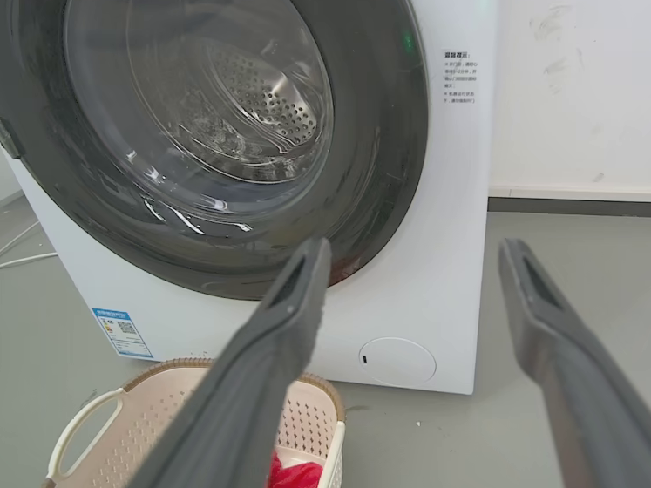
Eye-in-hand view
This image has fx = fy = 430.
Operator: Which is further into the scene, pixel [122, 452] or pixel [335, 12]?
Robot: Pixel [122, 452].
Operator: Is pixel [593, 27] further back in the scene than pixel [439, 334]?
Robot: Yes.
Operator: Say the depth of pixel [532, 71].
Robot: 34.2 inches.
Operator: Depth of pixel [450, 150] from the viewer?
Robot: 16.6 inches.
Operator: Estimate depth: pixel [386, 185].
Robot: 16.7 inches.
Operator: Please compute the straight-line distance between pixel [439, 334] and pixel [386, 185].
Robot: 10.1 inches.
